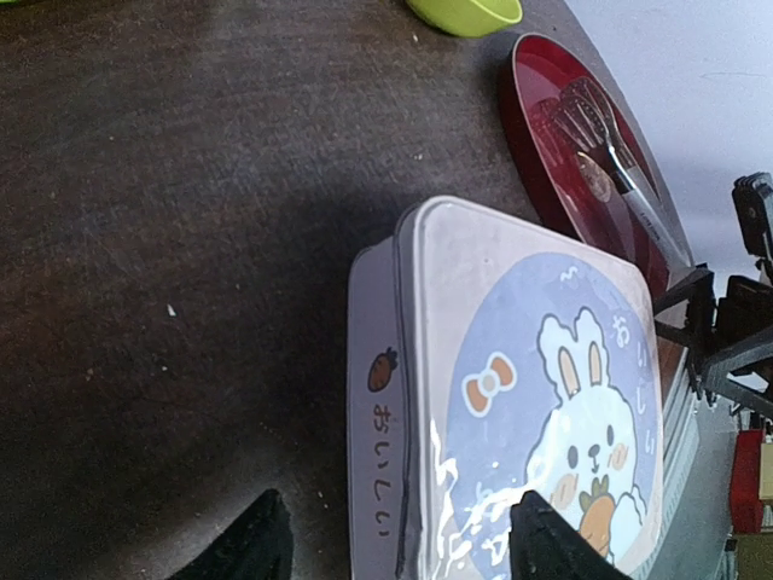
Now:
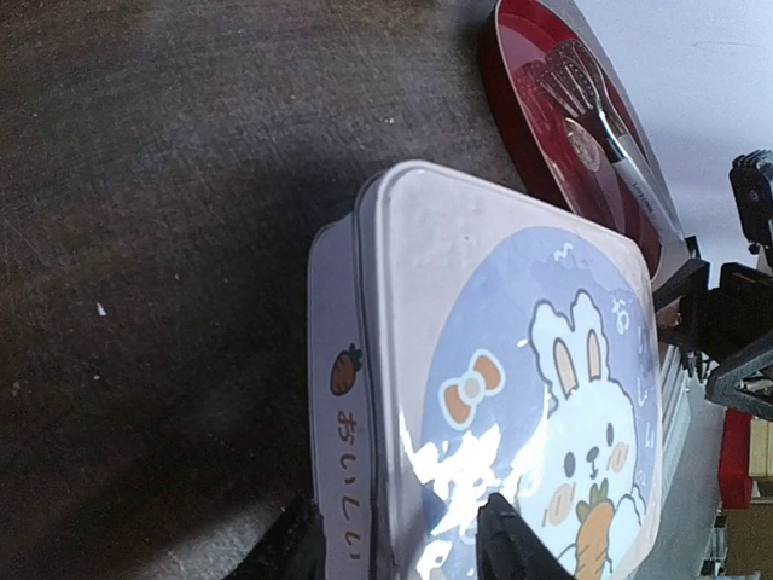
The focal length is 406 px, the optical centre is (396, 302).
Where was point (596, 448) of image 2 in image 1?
[597, 446]
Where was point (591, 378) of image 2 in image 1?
[592, 383]
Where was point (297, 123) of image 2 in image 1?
[339, 159]
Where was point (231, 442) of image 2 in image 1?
[279, 431]
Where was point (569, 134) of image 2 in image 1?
[581, 167]
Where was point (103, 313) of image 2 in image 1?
[172, 314]
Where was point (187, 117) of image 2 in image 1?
[246, 150]
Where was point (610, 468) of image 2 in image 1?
[611, 465]
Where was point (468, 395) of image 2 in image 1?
[485, 389]
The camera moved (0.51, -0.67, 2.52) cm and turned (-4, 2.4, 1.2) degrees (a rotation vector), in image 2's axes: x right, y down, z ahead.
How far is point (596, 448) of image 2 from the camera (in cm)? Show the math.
In image 1: (597, 446)
Lens distortion: too large to triangulate
Depth by eye ≈ 13.5 cm
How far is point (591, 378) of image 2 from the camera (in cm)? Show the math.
In image 1: (592, 383)
Lens distortion: too large to triangulate
Depth by eye ≈ 13.9 cm
